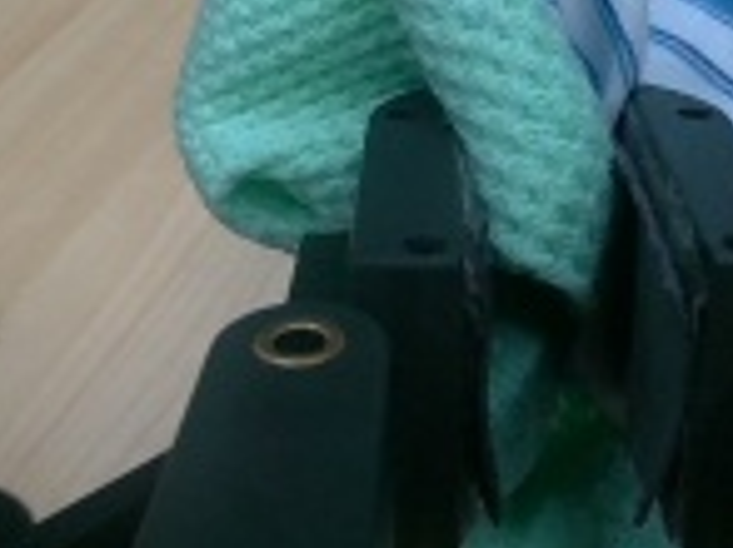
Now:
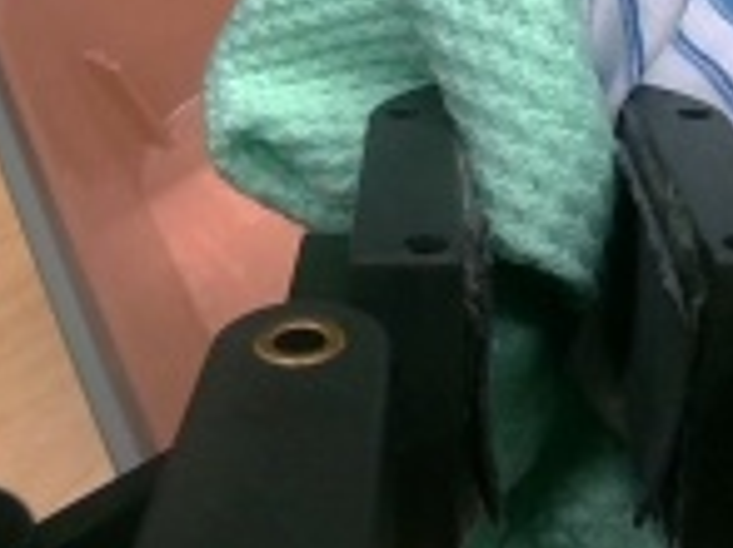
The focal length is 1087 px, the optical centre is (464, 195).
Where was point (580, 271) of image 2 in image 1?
moved
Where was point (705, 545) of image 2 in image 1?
on the gripper
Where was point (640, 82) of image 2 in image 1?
moved
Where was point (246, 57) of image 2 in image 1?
moved
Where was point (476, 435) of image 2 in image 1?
on the gripper
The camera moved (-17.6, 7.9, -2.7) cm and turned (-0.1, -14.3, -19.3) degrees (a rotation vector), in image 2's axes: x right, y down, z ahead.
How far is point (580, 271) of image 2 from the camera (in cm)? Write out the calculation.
Same point in image 1: it moved, so can't triangulate
Depth ≈ 9.9 cm
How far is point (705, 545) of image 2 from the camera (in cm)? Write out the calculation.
Same point in image 1: it moves with the camera, so can't triangulate
Depth ≈ 8.7 cm
